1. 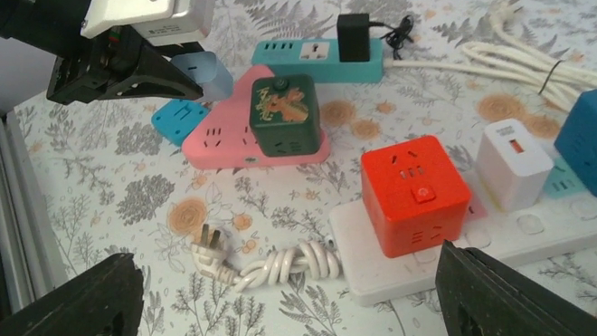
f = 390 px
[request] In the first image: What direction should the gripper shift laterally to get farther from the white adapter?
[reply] left
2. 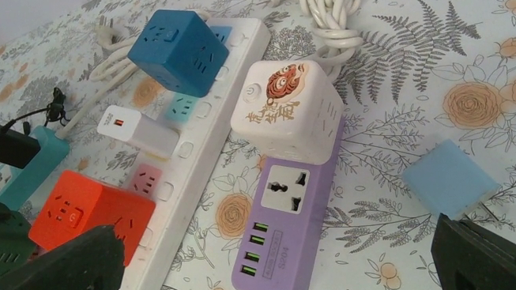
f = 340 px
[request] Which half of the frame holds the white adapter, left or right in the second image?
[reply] left
